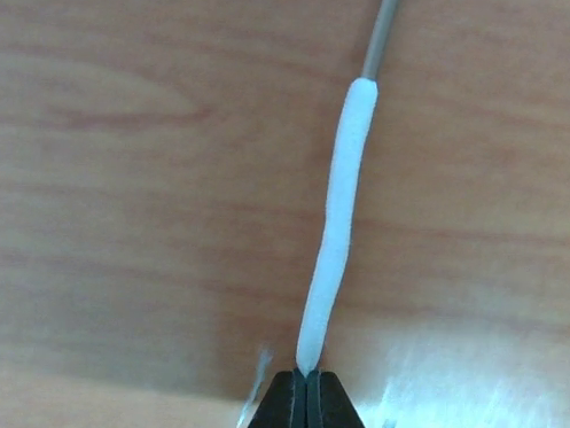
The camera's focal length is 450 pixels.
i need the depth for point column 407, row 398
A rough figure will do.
about 10 cm
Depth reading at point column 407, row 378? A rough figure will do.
about 10 cm
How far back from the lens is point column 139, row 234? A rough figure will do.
about 9 cm
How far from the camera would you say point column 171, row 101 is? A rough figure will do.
about 9 cm
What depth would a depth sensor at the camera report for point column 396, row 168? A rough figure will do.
about 9 cm
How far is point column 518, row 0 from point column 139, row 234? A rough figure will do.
about 9 cm
